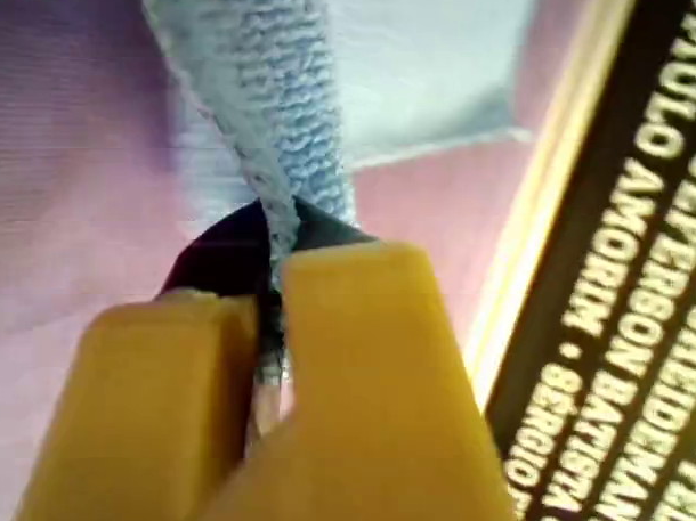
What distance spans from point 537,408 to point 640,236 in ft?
0.604

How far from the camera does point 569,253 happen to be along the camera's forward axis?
529 mm

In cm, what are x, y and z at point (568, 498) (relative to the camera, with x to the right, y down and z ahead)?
(20.6, 22.2, 57.0)

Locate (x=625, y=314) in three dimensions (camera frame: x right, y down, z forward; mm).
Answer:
(230, 44, 511)

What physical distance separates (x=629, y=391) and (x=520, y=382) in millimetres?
96

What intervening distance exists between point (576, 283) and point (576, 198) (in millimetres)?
72

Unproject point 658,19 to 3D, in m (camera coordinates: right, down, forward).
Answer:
(0.228, -0.176, 0.458)

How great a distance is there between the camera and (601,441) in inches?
21.35

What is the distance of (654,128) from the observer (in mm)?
475

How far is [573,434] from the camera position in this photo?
557 millimetres

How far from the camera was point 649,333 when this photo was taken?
503 millimetres

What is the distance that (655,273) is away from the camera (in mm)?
493

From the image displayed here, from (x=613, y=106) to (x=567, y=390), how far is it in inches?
9.67

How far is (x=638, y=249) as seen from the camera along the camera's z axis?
0.497 metres

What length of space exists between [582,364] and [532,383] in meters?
0.052

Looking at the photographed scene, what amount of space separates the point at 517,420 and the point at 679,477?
0.143 metres

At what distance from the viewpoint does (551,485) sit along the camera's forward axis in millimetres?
578

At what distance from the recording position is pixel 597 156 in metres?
0.501
